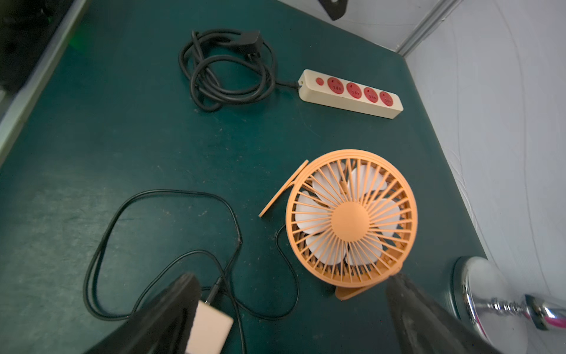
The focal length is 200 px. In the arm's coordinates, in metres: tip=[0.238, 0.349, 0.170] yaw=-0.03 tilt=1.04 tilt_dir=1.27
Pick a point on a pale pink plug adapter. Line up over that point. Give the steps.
Pale pink plug adapter: pixel (210, 327)
Spot straight below the gripper: (230, 289)
Offset right in the picture ~ -0.017 m
Offset up in the picture ~ -0.029 m
Picture right, in the arm's axes = (cos(yaw), sin(yaw)) = (cos(-0.03), sin(-0.03)) = (1.000, -0.030)
Picture up, in the arm's axes = (-sin(yaw), cos(yaw)) = (0.030, 1.000)
Move = offset right * picture right + offset up * picture up = -0.017 * (1.000, -0.030) + (-0.029) * (0.030, 1.000) = (-0.018, -0.028) m
Goal = tip + move = (0.238, 0.349) + (-0.018, -0.028) = (0.220, 0.321) m
Distance to move = sqrt((-0.018)**2 + (-0.028)**2) = 0.033 m
Lined up already (within 0.02 m)? 0.033 >= 0.02, so no
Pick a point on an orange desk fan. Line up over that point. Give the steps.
Orange desk fan: pixel (350, 218)
Spot straight below the gripper: (230, 289)
Offset right in the picture ~ 0.084 m
Offset up in the picture ~ 0.057 m
Picture right, in the arm's axes = (cos(yaw), sin(yaw)) = (cos(-0.03), sin(-0.03)) = (1.000, -0.030)
Picture up, in the arm's axes = (-sin(yaw), cos(yaw)) = (0.030, 1.000)
Move = offset right * picture right + offset up * picture up = 0.084 * (1.000, -0.030) + 0.057 * (0.030, 1.000) = (0.086, 0.054) m
Goal = tip + move = (0.238, 0.349) + (0.086, 0.054) = (0.324, 0.403) m
Distance to move = sqrt(0.086**2 + 0.054**2) = 0.102 m
Lined up already (within 0.02 m)? 0.102 >= 0.02, so no
